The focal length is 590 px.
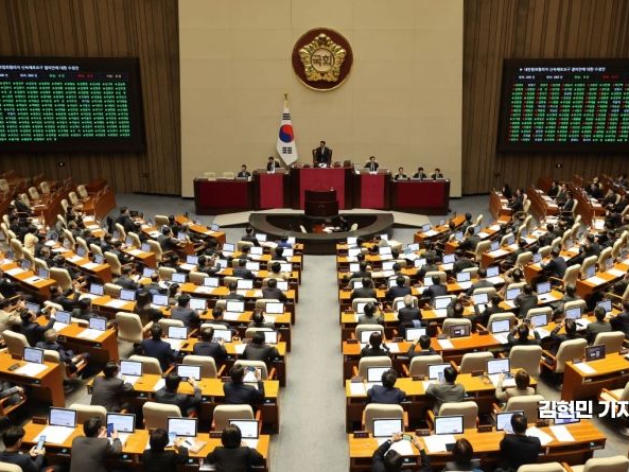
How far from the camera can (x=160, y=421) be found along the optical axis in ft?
22.0

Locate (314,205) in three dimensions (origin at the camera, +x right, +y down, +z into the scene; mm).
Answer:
(4, -940, 18132)

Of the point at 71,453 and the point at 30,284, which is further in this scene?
the point at 30,284

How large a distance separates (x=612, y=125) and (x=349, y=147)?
9059 mm

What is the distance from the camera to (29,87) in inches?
788

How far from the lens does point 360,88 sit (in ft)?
66.9

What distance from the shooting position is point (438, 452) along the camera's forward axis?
6125 mm

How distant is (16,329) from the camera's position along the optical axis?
8904mm

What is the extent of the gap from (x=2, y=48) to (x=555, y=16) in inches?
736

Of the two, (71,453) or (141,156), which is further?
(141,156)

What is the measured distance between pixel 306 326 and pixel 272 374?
315 cm

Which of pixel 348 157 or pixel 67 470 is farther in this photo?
pixel 348 157

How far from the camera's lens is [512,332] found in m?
8.60

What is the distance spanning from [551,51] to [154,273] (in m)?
15.6

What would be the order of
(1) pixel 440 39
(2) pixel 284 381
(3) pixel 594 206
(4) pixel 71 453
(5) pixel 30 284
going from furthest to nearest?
1. (1) pixel 440 39
2. (3) pixel 594 206
3. (5) pixel 30 284
4. (2) pixel 284 381
5. (4) pixel 71 453

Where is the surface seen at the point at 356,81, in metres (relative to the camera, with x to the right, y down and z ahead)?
(1.46, -5.32, 20.33)

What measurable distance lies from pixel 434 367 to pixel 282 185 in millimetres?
12440

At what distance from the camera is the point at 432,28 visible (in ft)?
64.8

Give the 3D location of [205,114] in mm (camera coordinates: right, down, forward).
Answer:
(-3753, -4197, 20523)

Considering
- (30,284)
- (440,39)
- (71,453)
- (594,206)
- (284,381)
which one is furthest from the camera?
(440,39)

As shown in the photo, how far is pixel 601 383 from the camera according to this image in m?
7.83

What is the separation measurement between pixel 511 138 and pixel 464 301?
11670 millimetres

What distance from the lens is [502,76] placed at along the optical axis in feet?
66.6
